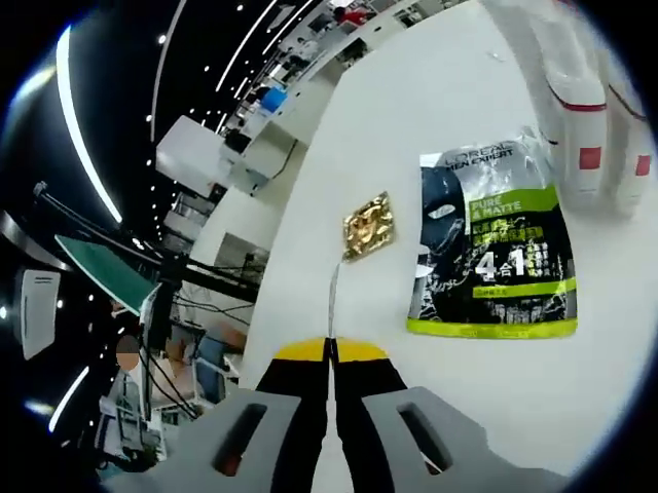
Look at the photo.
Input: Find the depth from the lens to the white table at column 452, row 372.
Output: 10.2 centimeters.
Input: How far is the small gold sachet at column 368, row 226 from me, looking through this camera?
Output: 21.8 centimeters.
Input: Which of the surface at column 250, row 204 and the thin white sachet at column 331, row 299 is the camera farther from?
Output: The surface at column 250, row 204.
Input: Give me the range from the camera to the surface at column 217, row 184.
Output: 376.5 centimeters.
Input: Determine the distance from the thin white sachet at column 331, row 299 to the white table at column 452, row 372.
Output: 13.9 centimeters.
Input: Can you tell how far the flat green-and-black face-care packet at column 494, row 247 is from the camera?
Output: 11.2 centimeters.
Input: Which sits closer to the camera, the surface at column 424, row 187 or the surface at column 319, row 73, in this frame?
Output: The surface at column 424, row 187.
